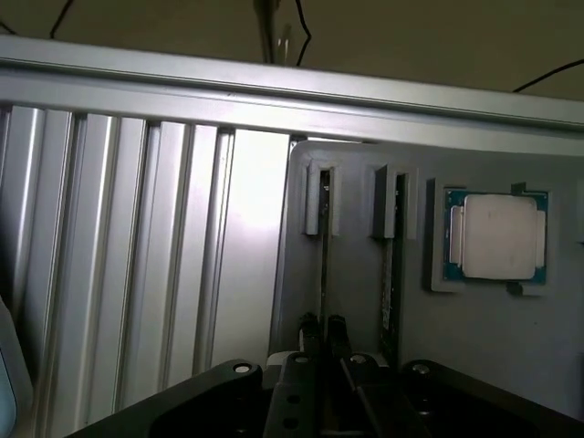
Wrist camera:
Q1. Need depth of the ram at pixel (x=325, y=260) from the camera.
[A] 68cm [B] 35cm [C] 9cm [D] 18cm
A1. D

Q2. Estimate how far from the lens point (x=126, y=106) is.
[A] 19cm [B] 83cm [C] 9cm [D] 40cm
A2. A

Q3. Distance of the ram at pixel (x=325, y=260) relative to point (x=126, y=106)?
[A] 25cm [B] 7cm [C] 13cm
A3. C

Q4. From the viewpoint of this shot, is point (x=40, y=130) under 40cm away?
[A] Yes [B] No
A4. A

